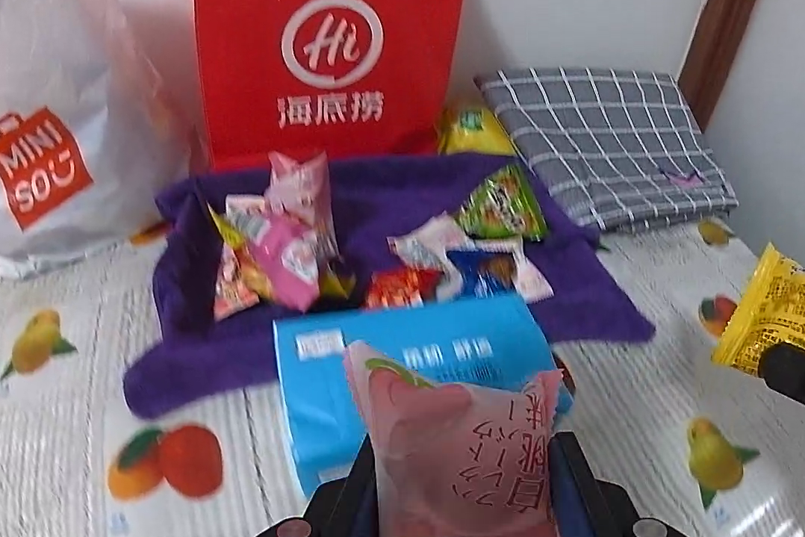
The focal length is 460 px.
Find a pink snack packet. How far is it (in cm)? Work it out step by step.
Location: (459, 453)
Edges: (375, 454), (551, 429)
Size in pixels = √((551 - 375)² + (454 - 429)²) = 178 px
Real size ≈ 4.5 cm
Depth = focal length × real size / size in pixels = 460 × 4.5 / 178 = 11.6 cm
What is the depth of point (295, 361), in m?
0.23
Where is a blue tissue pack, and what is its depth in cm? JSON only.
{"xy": [488, 342], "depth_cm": 26.0}
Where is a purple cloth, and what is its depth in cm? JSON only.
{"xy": [384, 197], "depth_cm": 42.6}
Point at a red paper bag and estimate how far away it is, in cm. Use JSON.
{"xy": [326, 19], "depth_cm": 29.2}
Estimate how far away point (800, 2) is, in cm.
40.8
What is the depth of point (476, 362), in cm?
24.8
